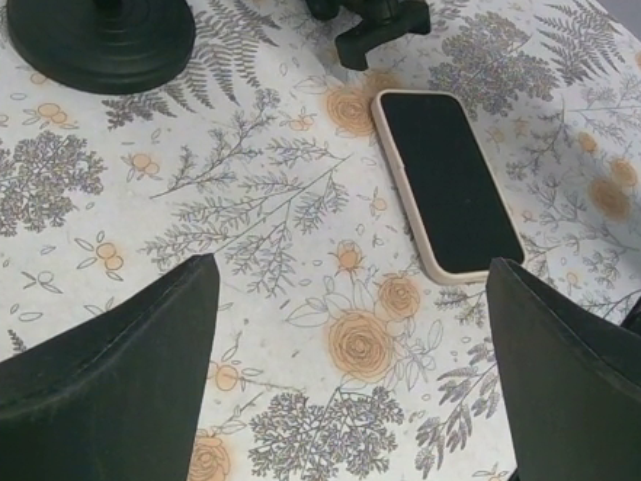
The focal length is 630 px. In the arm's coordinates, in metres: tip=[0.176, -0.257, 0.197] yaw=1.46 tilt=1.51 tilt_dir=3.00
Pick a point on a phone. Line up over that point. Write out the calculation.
Phone: at (458, 214)
Where the gripper would land: (213, 454)
Error right in the image ≈ 0.137 m
Error up in the image ≈ 0.159 m
Image right, in the arm's axes = (cos(yaw), sin(yaw)) = (cos(1.46), sin(1.46)) = (0.111, 0.994)
Image up, in the arm's axes = (-sin(yaw), cos(yaw)) = (-0.994, 0.111)
Move = error right × image right + error up × image up = 0.137 × (0.111, 0.994) + 0.159 × (-0.994, 0.111) = (-0.143, 0.154) m
New position = tip + move = (0.176, -0.257) + (-0.143, 0.154) = (0.033, -0.103) m
Length of the move = √((-0.143)² + 0.154²) = 0.210 m
Lined up before the move (within 0.02 m)? 0.210 ≥ 0.02, so no
